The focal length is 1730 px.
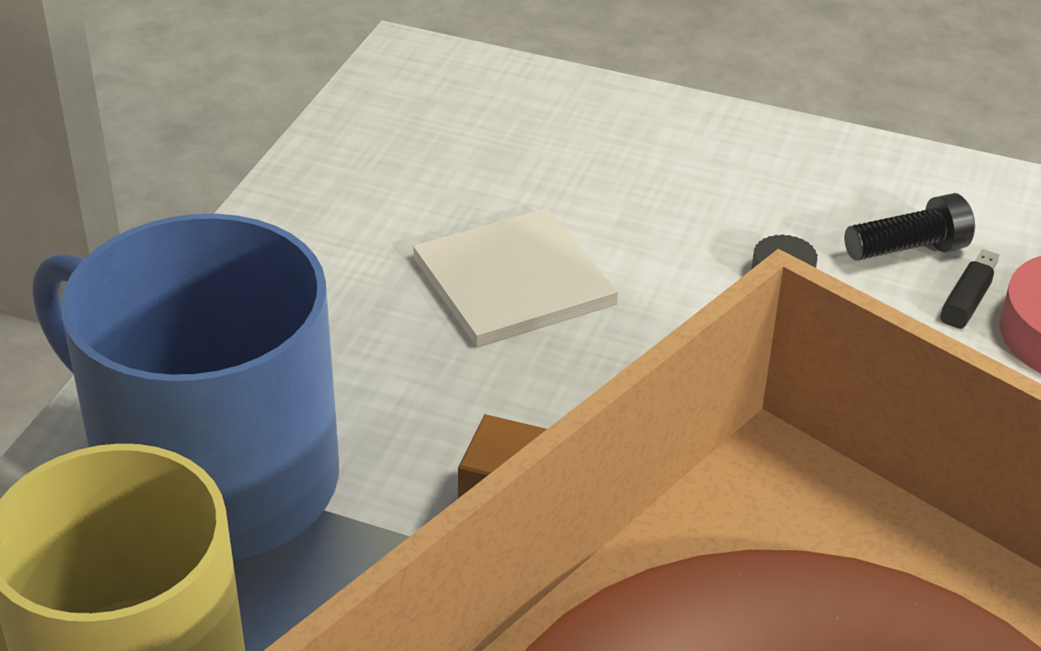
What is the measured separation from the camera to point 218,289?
0.65 m

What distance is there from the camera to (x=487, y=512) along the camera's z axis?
549mm

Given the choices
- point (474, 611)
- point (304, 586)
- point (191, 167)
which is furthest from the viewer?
point (191, 167)

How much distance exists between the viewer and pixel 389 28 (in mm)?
904

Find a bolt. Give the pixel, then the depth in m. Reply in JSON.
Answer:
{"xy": [915, 229], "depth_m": 0.751}

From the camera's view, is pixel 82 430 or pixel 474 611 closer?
pixel 474 611

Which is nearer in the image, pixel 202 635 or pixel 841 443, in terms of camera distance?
pixel 202 635

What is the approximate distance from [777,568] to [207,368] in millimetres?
234

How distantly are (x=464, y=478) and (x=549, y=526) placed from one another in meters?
0.05

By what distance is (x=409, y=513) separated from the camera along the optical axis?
2.110 ft

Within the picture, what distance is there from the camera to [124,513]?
57.5cm

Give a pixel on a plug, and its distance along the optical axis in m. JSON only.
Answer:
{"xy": [969, 290], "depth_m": 0.730}

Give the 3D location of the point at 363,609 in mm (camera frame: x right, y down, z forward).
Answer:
(-47, 85, 517)

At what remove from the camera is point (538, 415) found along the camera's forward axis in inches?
26.94

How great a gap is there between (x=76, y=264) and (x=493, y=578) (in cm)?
19.2

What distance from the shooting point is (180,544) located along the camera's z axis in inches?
22.89

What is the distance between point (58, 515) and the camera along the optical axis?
564 millimetres

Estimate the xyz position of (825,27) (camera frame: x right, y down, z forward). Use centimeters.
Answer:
(41.7, -40.7, 236.5)

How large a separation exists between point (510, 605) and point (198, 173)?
156.6 centimetres
